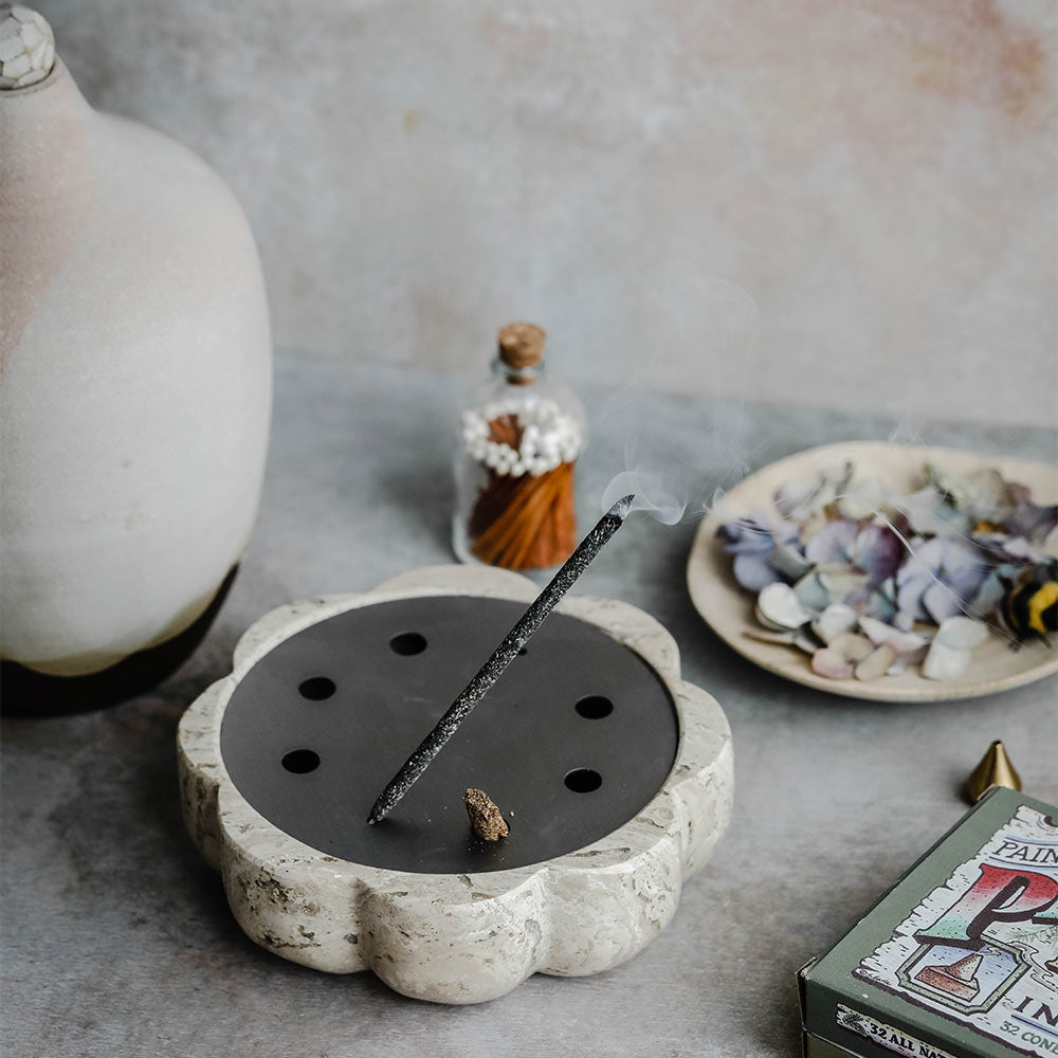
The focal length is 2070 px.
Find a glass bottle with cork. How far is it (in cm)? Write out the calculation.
Pixel: (517, 460)
Endpoints: (511, 568), (526, 323)
Apparent size = √((526 − 511)² + (568 − 323)²) = 245 px
True size ≈ 8.9 cm
Depth = focal length × true size ÷ apparent size = 2070 × 8.9 ÷ 245 = 75.2 cm
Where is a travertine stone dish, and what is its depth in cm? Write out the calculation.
Pixel: (462, 905)
Endpoints: (200, 850), (725, 824)
Apparent size = √((725 − 200)² + (850 − 824)²) = 526 px
True size ≈ 14.4 cm
Depth = focal length × true size ÷ apparent size = 2070 × 14.4 ÷ 526 = 56.7 cm
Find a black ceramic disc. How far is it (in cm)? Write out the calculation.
Pixel: (506, 748)
Endpoints: (220, 735), (677, 735)
Apparent size = 677 − 220 = 457 px
True size ≈ 13.5 cm
Depth = focal length × true size ÷ apparent size = 2070 × 13.5 ÷ 457 = 61.1 cm
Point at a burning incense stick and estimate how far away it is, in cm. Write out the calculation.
Pixel: (500, 658)
Endpoints: (370, 820), (631, 496)
Apparent size = √((631 − 370)² + (820 − 496)²) = 416 px
True size ≈ 11.5 cm
Depth = focal length × true size ÷ apparent size = 2070 × 11.5 ÷ 416 = 57.2 cm
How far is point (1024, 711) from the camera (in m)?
0.690
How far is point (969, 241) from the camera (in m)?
0.831
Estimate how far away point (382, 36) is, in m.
0.845
